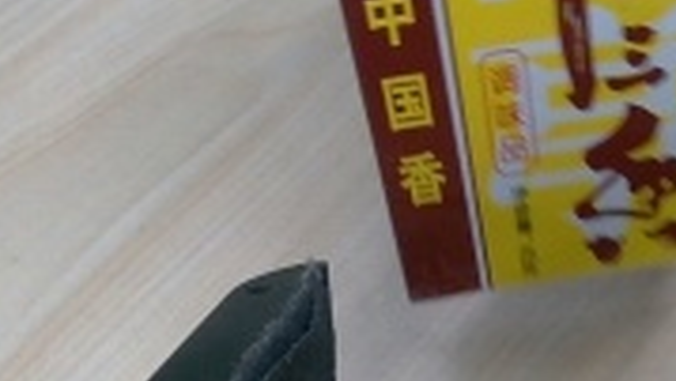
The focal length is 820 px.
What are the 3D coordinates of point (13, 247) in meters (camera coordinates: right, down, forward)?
(-0.066, 0.013, 0.190)

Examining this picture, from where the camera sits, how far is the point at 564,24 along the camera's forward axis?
0.356 feet

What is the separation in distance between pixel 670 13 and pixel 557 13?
1.5cm

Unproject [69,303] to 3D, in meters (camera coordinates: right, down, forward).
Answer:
(-0.052, 0.023, 0.178)

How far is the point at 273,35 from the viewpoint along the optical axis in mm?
208

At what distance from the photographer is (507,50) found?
11.1cm

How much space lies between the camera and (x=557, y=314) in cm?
14.9

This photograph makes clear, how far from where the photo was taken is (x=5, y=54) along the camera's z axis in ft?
0.740

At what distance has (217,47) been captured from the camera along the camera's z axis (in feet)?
0.690

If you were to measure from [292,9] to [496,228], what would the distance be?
109 millimetres

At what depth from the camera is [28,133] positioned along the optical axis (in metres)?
0.208

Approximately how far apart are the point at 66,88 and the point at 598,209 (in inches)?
5.58

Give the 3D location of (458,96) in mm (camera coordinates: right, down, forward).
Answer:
(17, -13, 114)

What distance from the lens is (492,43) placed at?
111 mm

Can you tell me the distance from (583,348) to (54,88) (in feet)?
0.460

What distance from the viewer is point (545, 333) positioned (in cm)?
14.7

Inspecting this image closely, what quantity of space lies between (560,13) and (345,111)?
86 millimetres

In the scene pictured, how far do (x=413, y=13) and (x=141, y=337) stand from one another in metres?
0.091
